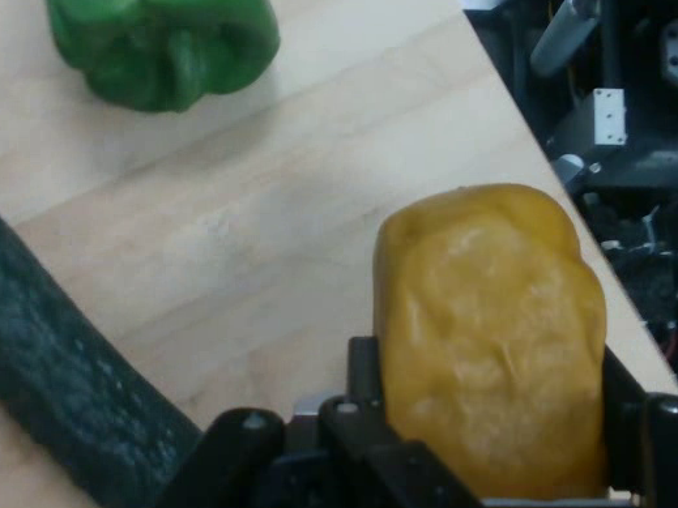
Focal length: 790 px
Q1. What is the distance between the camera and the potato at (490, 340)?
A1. I'd estimate 14.8 centimetres.

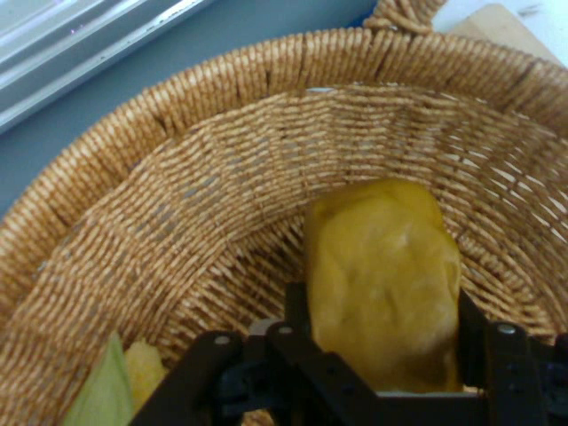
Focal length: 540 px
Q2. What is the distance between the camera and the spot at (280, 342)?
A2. I'd estimate 12.5 centimetres.

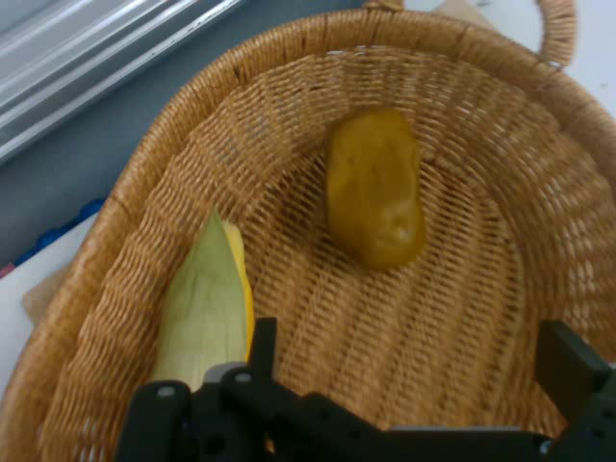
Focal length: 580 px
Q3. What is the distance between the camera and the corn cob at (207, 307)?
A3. I'd estimate 28.2 centimetres.

